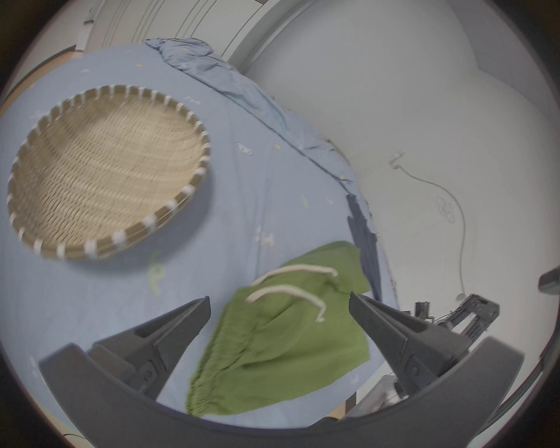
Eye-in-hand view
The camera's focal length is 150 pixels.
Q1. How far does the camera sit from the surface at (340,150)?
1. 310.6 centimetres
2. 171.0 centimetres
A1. 2

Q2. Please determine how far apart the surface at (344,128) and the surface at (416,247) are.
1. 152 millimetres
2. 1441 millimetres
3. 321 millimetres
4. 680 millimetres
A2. 2

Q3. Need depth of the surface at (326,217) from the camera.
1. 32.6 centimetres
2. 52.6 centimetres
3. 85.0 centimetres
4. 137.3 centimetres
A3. 2

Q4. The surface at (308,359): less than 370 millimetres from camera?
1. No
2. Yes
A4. 2

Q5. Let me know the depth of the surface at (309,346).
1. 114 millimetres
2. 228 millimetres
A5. 2

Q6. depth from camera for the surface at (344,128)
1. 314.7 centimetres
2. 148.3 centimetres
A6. 2

